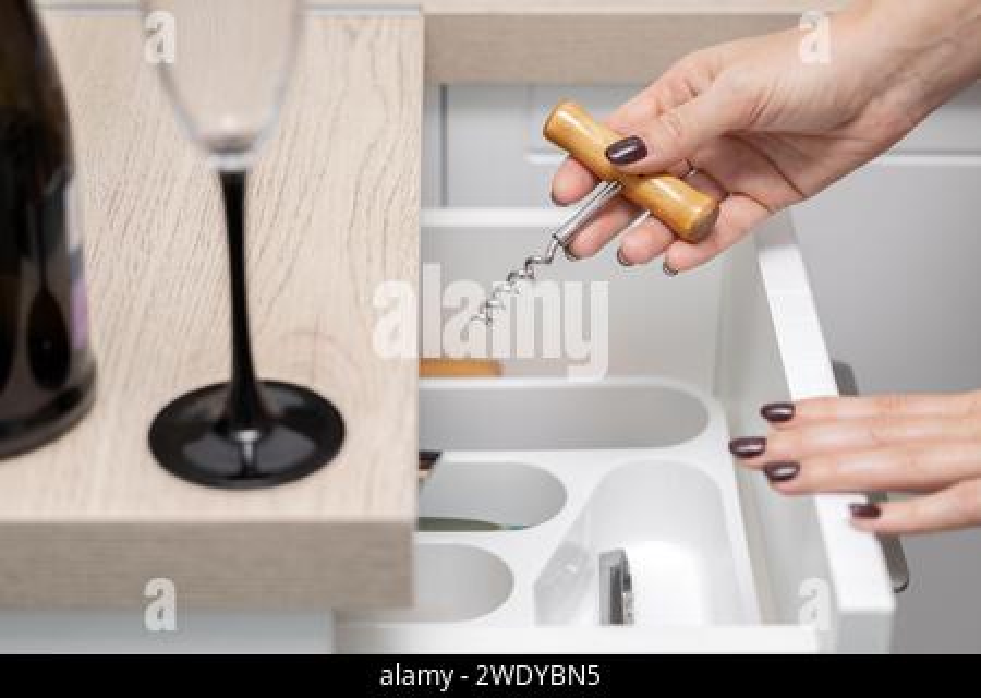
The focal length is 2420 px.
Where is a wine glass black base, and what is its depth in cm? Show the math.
Position in the image: (243, 454)
Endpoints: (151, 443), (343, 432)
Apparent size = √((343 − 151)² + (443 − 432)²) = 192 px
Physical size ≈ 6.4 cm
Depth = focal length × physical size / apparent size = 2420 × 6.4 / 192 = 80.7 cm
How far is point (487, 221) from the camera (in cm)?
106.0
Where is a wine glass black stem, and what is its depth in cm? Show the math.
Position in the image: (243, 363)
Endpoints: (232, 173), (247, 439)
Apparent size = √((247 − 232)² + (439 − 173)²) = 266 px
Physical size ≈ 8.8 cm
Depth = focal length × physical size / apparent size = 2420 × 8.8 / 266 = 80.1 cm
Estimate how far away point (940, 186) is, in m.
1.156
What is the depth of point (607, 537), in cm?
102.6
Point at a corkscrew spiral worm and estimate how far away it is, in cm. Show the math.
Position in the image: (548, 256)
Endpoints: (474, 321), (618, 182)
Apparent size = √((618 − 474)² + (321 − 182)²) = 200 px
Physical size ≈ 8.4 cm
Depth = focal length × physical size / apparent size = 2420 × 8.4 / 200 = 101.6 cm
